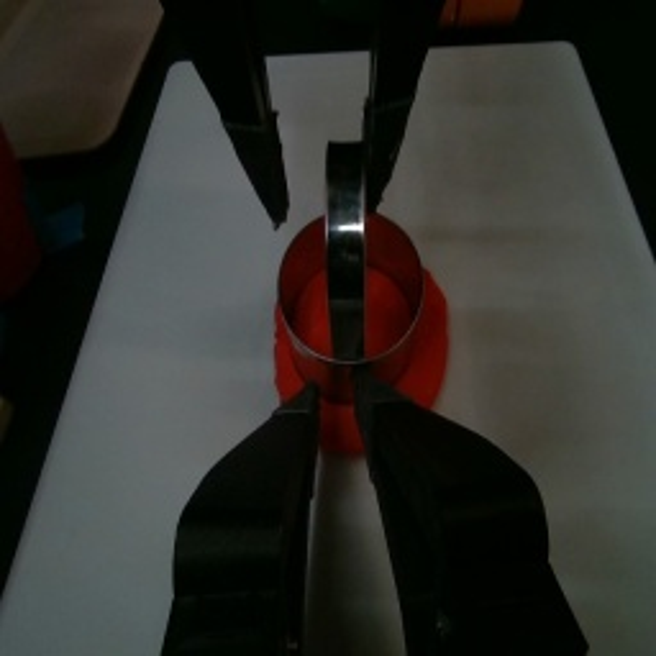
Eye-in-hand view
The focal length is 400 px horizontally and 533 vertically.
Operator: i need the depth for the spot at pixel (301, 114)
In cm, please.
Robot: About 22.6cm.
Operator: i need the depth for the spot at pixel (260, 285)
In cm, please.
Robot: About 18.1cm.
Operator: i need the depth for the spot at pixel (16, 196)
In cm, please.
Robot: About 17.8cm.
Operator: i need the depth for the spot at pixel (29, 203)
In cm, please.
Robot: About 18.7cm.
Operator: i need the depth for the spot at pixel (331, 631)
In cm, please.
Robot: About 12.5cm.
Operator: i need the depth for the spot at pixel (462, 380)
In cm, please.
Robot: About 15.6cm.
